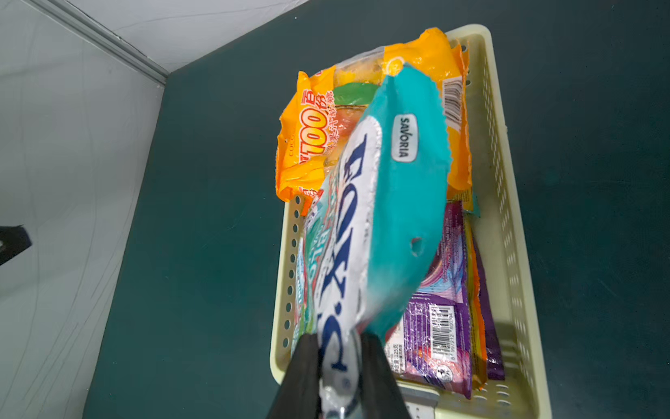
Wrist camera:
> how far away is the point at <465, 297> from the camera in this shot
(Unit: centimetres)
21.4 cm.
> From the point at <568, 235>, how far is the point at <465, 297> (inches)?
4.7 in.
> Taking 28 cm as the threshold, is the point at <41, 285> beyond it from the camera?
Yes.
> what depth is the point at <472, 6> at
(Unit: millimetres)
345 mm.
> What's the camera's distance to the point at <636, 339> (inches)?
8.4 in.
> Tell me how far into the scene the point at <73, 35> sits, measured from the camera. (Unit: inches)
21.4 in.
